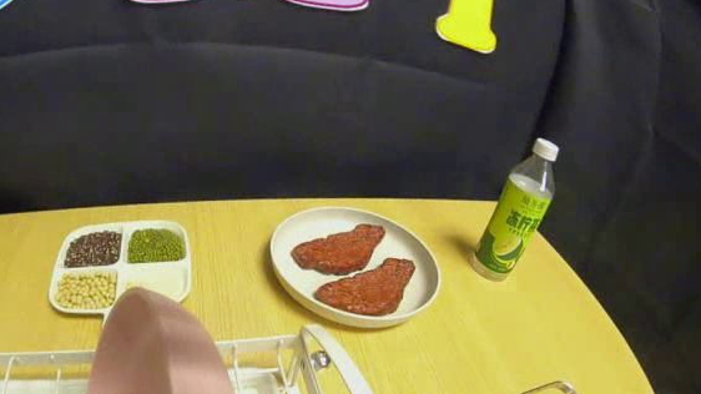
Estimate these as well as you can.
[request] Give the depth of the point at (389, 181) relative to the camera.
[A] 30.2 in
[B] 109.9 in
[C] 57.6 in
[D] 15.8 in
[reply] A
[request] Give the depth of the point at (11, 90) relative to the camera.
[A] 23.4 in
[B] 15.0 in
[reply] B
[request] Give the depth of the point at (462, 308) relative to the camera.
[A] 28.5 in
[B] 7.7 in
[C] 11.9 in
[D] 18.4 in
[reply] D
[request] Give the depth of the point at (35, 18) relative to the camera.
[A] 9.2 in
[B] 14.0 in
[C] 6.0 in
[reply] B
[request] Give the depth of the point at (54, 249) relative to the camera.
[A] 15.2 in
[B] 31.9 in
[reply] A
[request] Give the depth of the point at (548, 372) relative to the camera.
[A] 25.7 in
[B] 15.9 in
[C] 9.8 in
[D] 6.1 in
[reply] B
